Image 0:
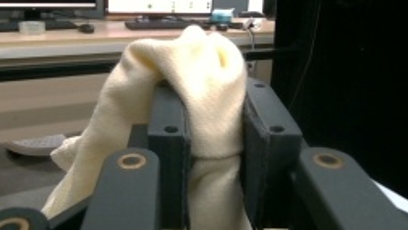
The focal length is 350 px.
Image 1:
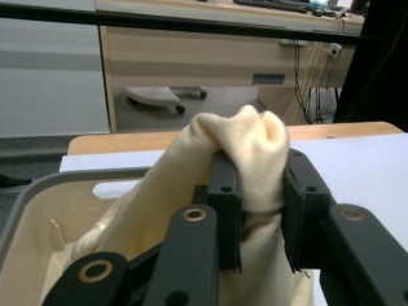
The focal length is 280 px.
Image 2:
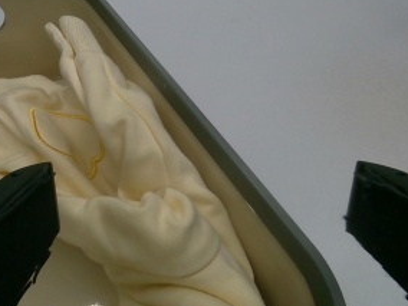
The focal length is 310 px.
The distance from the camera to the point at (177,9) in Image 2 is 36 centimetres.
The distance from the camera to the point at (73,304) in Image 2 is 17 centimetres.
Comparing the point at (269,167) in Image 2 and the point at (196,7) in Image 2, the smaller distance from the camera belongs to the point at (269,167) in Image 2.
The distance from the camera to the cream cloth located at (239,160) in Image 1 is 9 centimetres.
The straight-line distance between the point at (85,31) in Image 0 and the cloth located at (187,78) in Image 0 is 152 centimetres.
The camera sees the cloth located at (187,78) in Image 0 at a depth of 9 centimetres.
